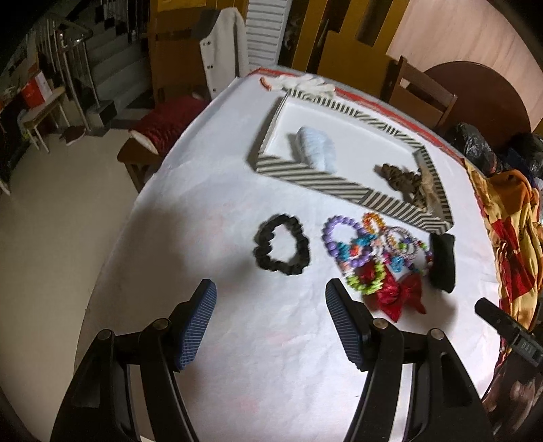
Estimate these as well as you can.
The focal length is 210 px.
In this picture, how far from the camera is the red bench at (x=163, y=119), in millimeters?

Approximately 767 millimeters.

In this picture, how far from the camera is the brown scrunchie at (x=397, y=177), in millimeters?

Approximately 294 millimeters.

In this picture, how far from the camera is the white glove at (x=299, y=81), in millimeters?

Approximately 430 millimeters.

